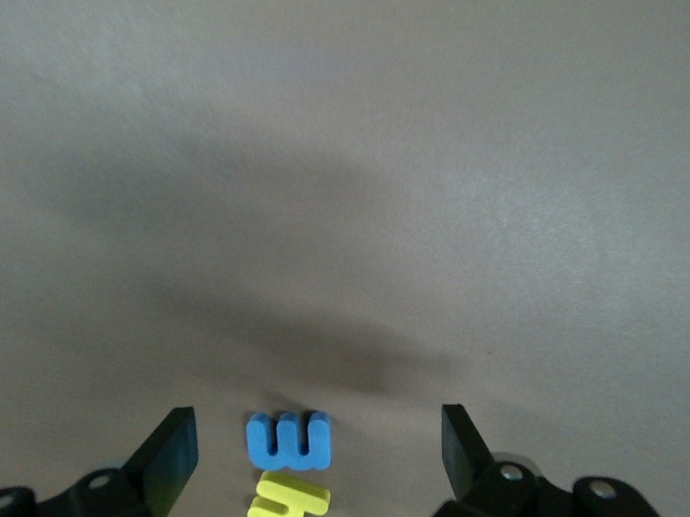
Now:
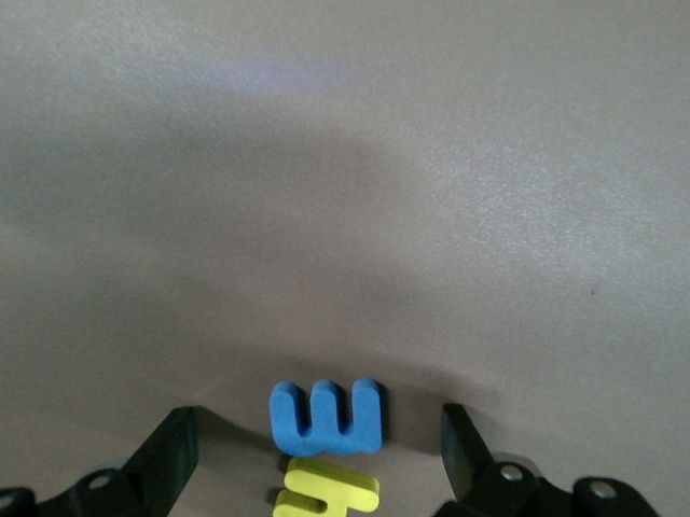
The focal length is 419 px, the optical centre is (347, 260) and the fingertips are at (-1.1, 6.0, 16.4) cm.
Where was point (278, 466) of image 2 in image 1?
[252, 478]
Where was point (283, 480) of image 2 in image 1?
[255, 489]
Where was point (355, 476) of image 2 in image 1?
[310, 487]
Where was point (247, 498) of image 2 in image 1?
[228, 501]
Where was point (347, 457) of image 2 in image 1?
[304, 472]
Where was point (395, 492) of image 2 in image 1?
[342, 501]
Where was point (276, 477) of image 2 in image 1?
[250, 486]
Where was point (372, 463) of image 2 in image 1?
[324, 477]
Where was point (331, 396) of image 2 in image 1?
[292, 426]
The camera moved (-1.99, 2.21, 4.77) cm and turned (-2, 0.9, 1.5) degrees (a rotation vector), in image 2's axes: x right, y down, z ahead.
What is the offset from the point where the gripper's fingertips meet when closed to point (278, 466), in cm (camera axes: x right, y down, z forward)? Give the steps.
Same point in image 1: (252, 478)
Lens distortion: small
Corrected for the turn = (252, 478) rotated by (2, -0.9, -1.5) degrees = (252, 463)
Disparity in x = 252 - 278 = -26 px
Pixels from centre = 252 - 347 = -95 px
Depth = (focal length · move right - pixels from centre · move ahead) / disparity = (419 · (-1.99) - (-95) · 4.77) / (-26) = (-833.81 - (-453.15)) / (-26) = -380.66 / (-26) = 14.6 cm
Right of the camera = (x - centre x) · depth / focal length = (278 - 347) · 14.6 / 419 = -2.4 cm
Down from the camera = (y - centre y) · depth / focal length = (466 - 260) · 14.6 / 419 = 7.2 cm
From the fingertips = (right, down, depth) - fingertips = (-2.4, 7.2, 14.6) - (-1.1, 6.0, 16.4) = (-1.3, 1.2, -1.8) cm
If I closed now, would that point be between the fingertips? maybe
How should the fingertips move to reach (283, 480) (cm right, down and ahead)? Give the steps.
Same point in image 1: (255, 489)
Lens distortion: small
Corrected for the turn = (255, 489) rotated by (2, -0.9, -1.5) degrees = (256, 473)
Disparity in x = 256 - 283 = -27 px
Pixels from centre = 256 - 347 = -91 px
Depth = (focal length · move right - pixels from centre · move ahead) / disparity = (419 · (-1.99) - (-91) · 4.77) / (-27) = (-833.81 - (-434.07)) / (-27) = -399.74 / (-27) = 14.8 cm
Right of the camera = (x - centre x) · depth / focal length = (283 - 347) · 14.8 / 419 = -2.3 cm
Down from the camera = (y - centre y) · depth / focal length = (480 - 260) · 14.8 / 419 = 7.8 cm
From the fingertips = (right, down, depth) - fingertips = (-2.3, 7.8, 14.8) - (-1.1, 6.0, 16.4) = (-1.2, 1.8, -1.6) cm
If I closed now, would that point be between the fingertips? maybe
